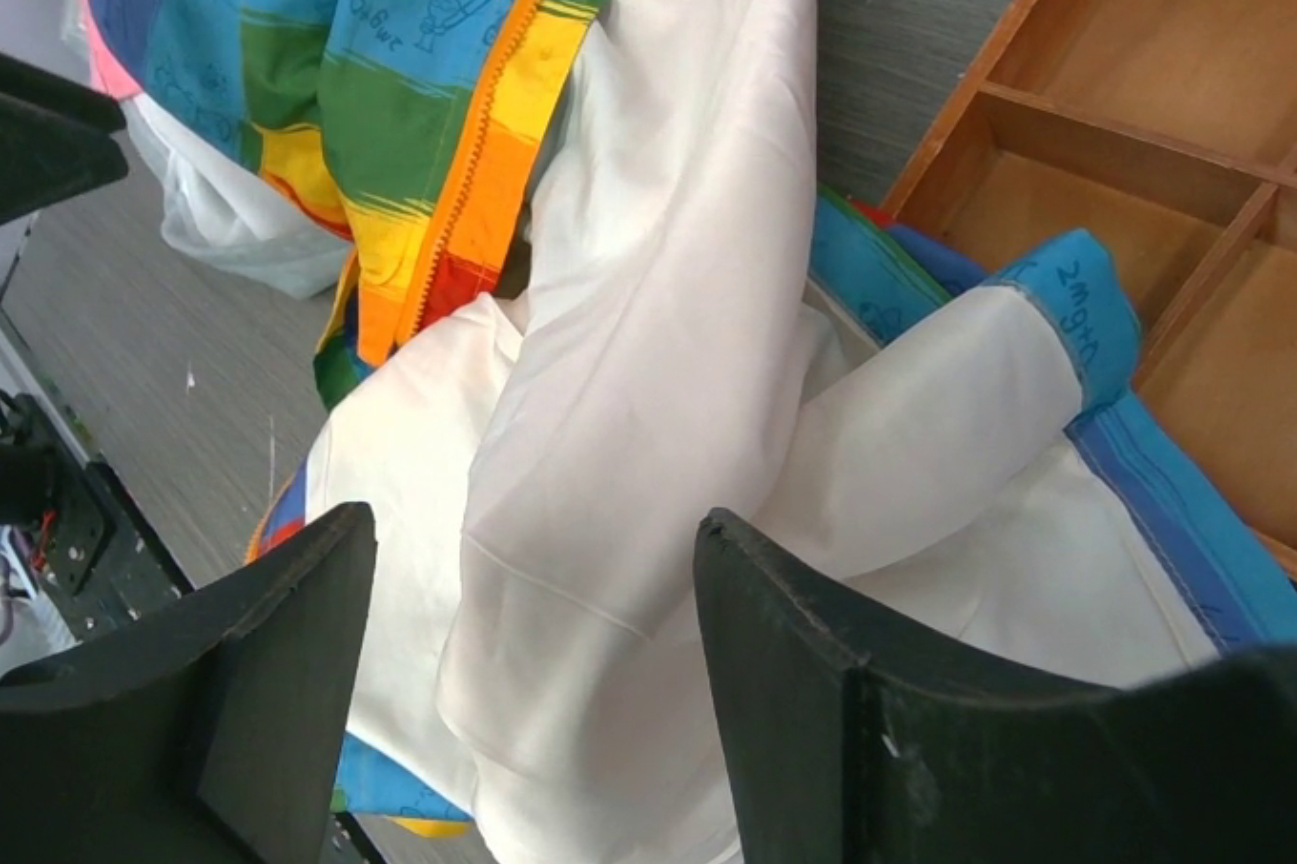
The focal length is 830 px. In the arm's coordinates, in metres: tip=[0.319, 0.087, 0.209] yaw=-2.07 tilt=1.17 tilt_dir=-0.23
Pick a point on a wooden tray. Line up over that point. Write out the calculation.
Wooden tray: pixel (1057, 138)
Where the gripper would land: (604, 535)
Gap right in the picture: about 0.097 m
Gap up in the picture: about 0.134 m
Picture right, in the arm's axes = (cos(yaw), sin(yaw)) = (cos(-2.07), sin(-2.07)) = (-0.479, -0.878)
Picture up, in the arm's axes = (-sin(yaw), cos(yaw)) = (0.878, -0.479)
Move = gap right * picture right + gap up * picture up = 0.097 * (-0.479, -0.878) + 0.134 * (0.878, -0.479) = (0.071, -0.149) m
New position = tip + move = (0.319, 0.087) + (0.071, -0.149) = (0.390, -0.062) m
Distance to move = sqrt(0.071^2 + (-0.149)^2) = 0.165 m
Lined up already (within 0.02 m)? 0.165 >= 0.02, so no
